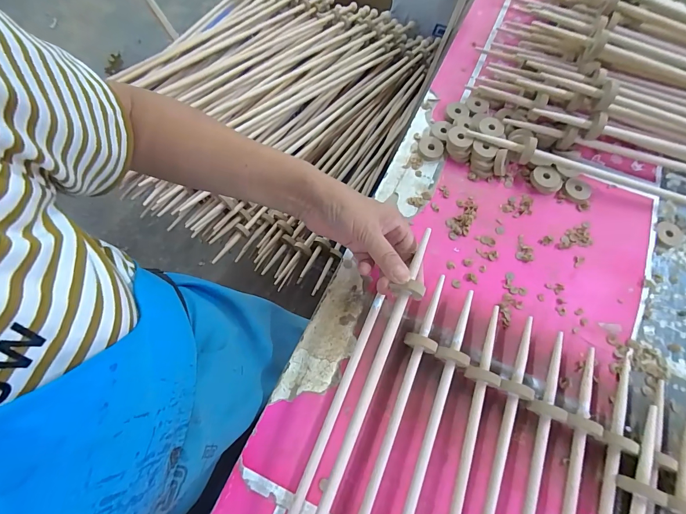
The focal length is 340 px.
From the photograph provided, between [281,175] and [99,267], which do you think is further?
[281,175]

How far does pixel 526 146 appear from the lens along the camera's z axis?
1.447 ft

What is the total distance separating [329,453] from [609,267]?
15.81 inches

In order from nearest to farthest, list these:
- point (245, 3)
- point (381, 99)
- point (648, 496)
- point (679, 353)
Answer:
1. point (648, 496)
2. point (679, 353)
3. point (381, 99)
4. point (245, 3)

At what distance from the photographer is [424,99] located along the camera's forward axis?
1.676 feet

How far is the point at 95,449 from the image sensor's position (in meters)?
0.18

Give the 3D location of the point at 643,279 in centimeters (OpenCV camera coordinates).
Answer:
(37.0, 2.8, 41.3)

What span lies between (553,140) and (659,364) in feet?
1.00

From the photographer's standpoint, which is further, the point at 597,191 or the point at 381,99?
the point at 381,99

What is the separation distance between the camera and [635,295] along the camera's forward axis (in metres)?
0.41

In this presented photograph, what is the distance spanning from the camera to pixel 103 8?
1504 millimetres

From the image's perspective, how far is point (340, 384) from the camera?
0.36m

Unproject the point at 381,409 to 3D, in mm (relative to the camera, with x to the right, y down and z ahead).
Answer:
(42, 163, 359)

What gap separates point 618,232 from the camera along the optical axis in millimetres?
438

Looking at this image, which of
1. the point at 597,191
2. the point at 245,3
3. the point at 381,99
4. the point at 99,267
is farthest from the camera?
the point at 245,3

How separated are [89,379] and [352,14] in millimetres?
947

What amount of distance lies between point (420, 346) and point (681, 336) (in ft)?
1.06

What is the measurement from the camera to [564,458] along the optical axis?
34.6 cm

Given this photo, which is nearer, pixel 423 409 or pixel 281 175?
pixel 281 175

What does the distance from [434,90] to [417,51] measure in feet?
1.15

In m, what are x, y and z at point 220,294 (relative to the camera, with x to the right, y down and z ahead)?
(-0.156, 0.048, 0.428)

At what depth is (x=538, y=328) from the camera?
39.6 centimetres

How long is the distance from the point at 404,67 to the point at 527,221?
528 millimetres
